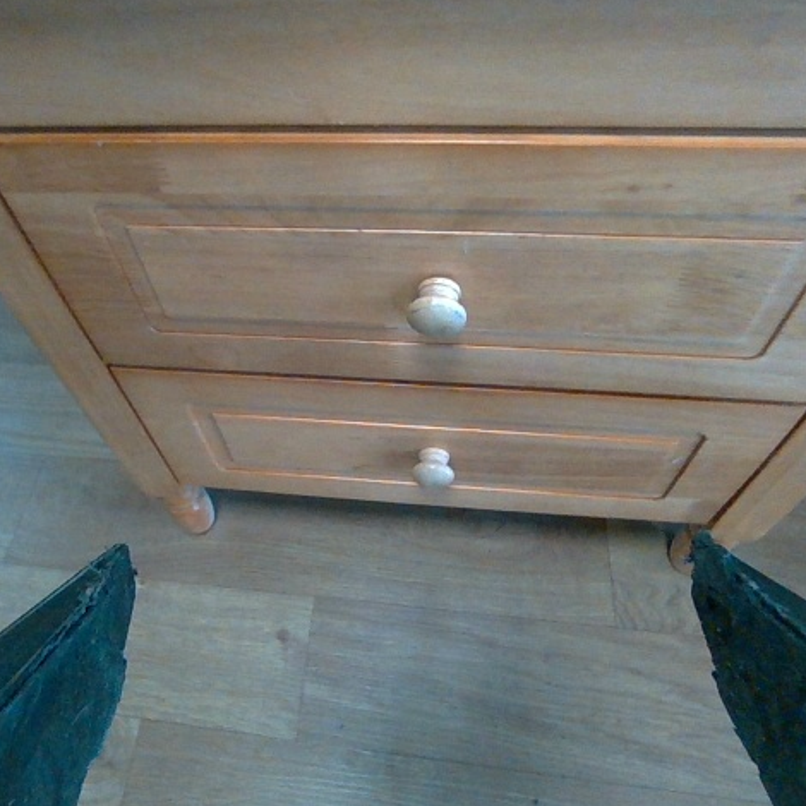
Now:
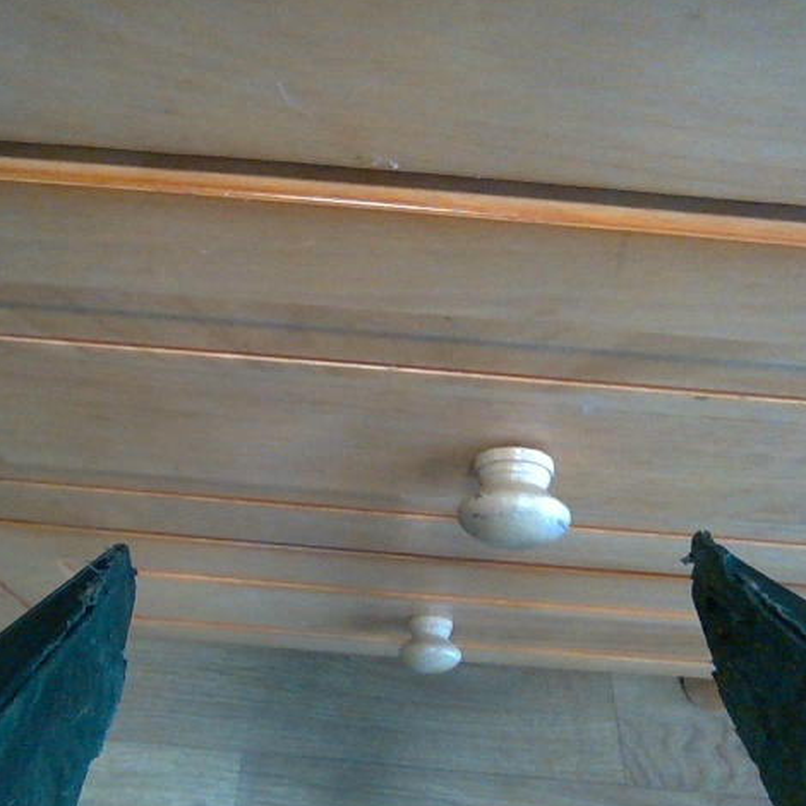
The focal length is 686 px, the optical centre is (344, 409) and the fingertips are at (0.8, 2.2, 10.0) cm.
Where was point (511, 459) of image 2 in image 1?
[433, 283]
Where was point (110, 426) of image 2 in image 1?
[223, 282]
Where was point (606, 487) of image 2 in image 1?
[499, 308]
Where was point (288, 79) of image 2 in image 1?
[293, 89]
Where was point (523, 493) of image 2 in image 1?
[436, 296]
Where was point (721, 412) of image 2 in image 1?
[537, 246]
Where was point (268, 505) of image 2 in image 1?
[311, 339]
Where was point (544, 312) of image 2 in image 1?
[424, 189]
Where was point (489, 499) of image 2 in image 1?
[418, 301]
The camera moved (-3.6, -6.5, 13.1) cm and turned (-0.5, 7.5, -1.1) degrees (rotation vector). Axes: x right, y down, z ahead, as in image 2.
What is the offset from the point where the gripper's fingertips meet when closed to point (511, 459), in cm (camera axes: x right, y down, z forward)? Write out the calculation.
Same point in image 1: (433, 283)
Lens distortion: small
Without the rotation = (433, 283) rotated by (0.5, -7.5, 1.1) degrees = (345, 279)
Shift in y = 279 − 459 = -180 px
Pixels from centre = 279 − 409 = -130 px
Depth = (focal length × move down − pixels from centre × move ahead) / shift = (686 × (-6.5) − (-130) × 13.1) / (-180) = (-4459 − (-1703)) / (-180) = -2756 / (-180) = 15.3 cm
Right of the camera = (x − centre x) × depth / focal length = (511 − 344) × 15.3 / 686 = 3.7 cm
Down from the camera = (y − centre y) × depth / focal length = (459 − 409) × 15.3 / 686 = 1.1 cm
Offset = (right, down, depth) − fingertips = (3.7, 1.1, 15.3) − (0.8, 2.2, 10.0) = (2.9, -1.1, 5.3) cm
Would closing now pinch that exact spot? no
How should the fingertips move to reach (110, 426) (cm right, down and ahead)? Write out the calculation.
Same point in image 1: (223, 282)
Lens distortion: small
Without the rotation = (223, 282) rotated by (0.5, -7.5, 1.1) degrees = (130, 268)
Shift in y = 268 − 426 = -158 px
Pixels from centre = 268 − 409 = -141 px
Depth = (focal length × move down − pixels from centre × move ahead) / shift = (686 × (-6.5) − (-141) × 13.1) / (-158) = (-4459 − (-1847.1)) / (-158) = -2611.9 / (-158) = 16.5 cm
Right of the camera = (x − centre x) × depth / focal length = (110 − 344) × 16.5 / 686 = -5.6 cm
Down from the camera = (y − centre y) × depth / focal length = (426 − 409) × 16.5 / 686 = 0.4 cm
Offset = (right, down, depth) − fingertips = (-5.6, 0.4, 16.5) − (0.8, 2.2, 10.0) = (-6.4, -1.8, 6.5) cm
Would closing now pinch that exact spot? no
